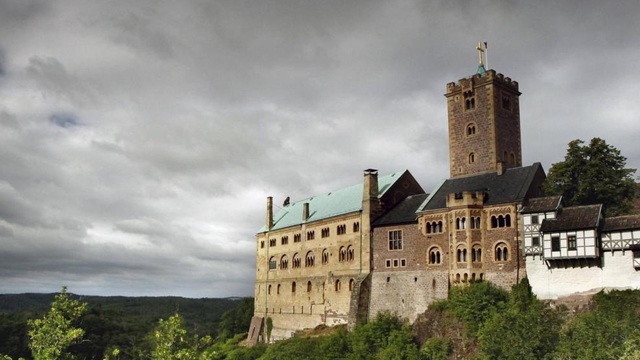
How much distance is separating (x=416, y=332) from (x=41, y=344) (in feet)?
94.5

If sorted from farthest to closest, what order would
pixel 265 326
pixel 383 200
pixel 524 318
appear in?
pixel 265 326
pixel 383 200
pixel 524 318

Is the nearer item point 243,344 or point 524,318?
point 524,318

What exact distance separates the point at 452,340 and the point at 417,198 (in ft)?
51.6

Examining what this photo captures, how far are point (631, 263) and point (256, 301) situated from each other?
4570cm

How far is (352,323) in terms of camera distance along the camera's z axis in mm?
52501

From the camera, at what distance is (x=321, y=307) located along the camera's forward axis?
59.7 metres

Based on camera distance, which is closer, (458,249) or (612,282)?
(612,282)

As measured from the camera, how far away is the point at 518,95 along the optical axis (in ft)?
181

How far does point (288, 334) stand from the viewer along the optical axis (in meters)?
64.9

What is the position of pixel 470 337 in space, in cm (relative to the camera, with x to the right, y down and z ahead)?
(1050, 1099, 4209)

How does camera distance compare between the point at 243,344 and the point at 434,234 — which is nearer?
the point at 434,234

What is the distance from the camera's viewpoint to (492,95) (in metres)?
52.5

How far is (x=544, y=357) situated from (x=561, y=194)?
55.8 ft

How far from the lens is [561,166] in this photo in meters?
48.3

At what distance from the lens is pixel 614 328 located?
1323 inches

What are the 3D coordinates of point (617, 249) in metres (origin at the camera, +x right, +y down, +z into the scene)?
(19.59, 4.59, 39.19)

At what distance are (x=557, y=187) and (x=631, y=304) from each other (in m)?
13.0

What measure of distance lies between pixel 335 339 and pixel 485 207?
16.2 m

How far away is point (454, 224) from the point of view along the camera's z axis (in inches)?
1870

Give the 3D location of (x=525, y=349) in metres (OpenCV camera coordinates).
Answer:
(12.03, 9.94, 35.22)

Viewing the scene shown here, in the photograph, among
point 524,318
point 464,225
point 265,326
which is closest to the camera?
point 524,318

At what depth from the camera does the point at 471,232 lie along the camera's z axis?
46.6 meters
